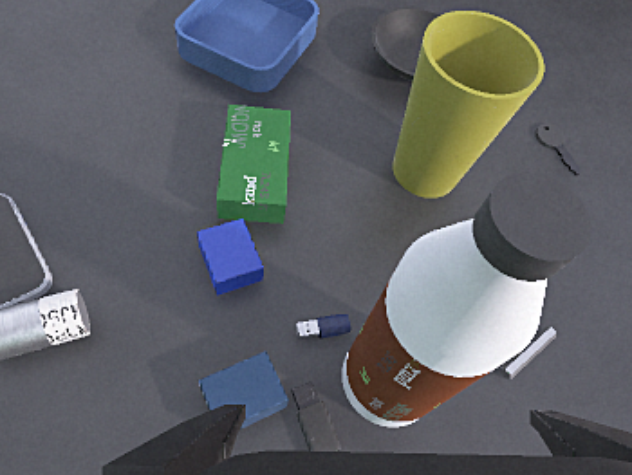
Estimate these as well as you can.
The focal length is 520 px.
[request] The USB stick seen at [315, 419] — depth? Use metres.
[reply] 0.274m
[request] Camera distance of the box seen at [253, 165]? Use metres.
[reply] 0.333m
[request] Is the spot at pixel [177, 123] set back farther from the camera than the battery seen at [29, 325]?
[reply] Yep
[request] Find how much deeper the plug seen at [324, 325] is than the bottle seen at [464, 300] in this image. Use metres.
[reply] 0.132m
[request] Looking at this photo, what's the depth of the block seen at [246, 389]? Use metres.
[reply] 0.266m
